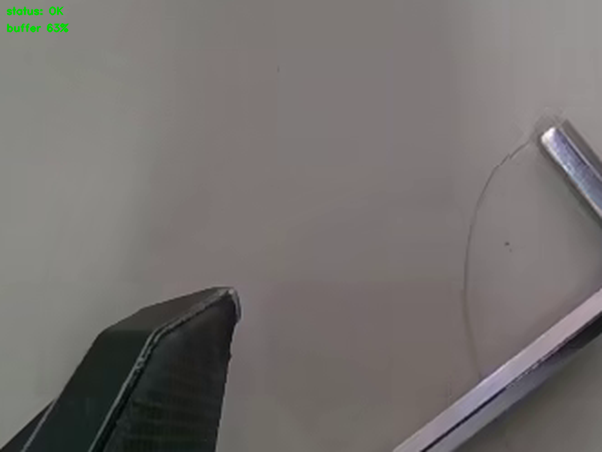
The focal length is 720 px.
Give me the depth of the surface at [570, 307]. 10.0 centimetres
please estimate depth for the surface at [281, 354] 10.4 centimetres
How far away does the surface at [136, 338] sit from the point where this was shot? 7.8 centimetres
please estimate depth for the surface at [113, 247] 11.1 centimetres
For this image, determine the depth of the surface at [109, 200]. 11.3 centimetres
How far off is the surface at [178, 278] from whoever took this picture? 10.9 centimetres
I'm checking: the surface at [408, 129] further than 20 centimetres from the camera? nope
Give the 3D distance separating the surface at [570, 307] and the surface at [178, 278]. 5.8 centimetres
